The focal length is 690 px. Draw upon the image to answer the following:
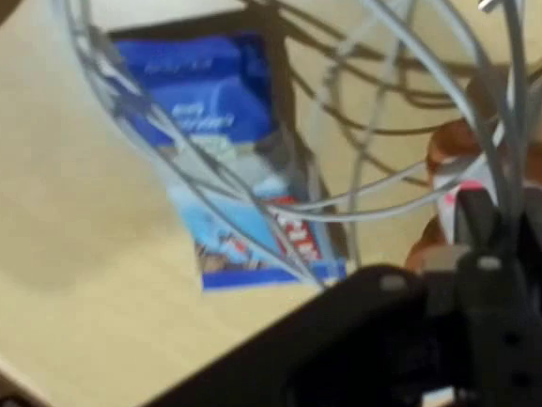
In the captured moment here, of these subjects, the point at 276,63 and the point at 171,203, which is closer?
the point at 276,63

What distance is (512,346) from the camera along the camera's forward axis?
9.4 centimetres

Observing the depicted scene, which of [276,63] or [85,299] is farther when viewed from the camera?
[85,299]

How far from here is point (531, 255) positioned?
149mm

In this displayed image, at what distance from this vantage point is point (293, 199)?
0.301 meters

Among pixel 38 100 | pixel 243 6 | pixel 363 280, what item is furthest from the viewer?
pixel 38 100

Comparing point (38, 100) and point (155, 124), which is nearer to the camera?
point (155, 124)

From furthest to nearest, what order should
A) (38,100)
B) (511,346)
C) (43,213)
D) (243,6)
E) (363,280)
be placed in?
(43,213) > (38,100) > (243,6) > (363,280) > (511,346)

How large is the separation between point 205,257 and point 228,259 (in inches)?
0.45

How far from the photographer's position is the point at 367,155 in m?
0.300

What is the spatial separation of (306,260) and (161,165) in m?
0.079

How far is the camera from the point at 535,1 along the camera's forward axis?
23.8 centimetres

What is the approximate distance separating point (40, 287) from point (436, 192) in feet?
0.824

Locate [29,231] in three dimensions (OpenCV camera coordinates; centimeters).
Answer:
(-12.4, 1.4, 38.7)

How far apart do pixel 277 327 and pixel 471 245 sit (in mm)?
49

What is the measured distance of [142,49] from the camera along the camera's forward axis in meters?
0.274

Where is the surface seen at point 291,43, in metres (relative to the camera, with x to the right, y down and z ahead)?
(0.008, -0.064, 0.274)

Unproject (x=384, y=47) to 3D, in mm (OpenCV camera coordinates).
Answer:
(44, -61, 264)

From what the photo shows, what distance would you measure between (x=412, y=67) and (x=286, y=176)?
0.070 m

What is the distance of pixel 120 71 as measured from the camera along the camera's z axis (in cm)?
27.4

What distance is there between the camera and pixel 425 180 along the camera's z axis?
30.0 centimetres

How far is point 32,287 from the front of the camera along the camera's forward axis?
0.418 meters

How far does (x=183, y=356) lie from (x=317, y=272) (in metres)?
0.139
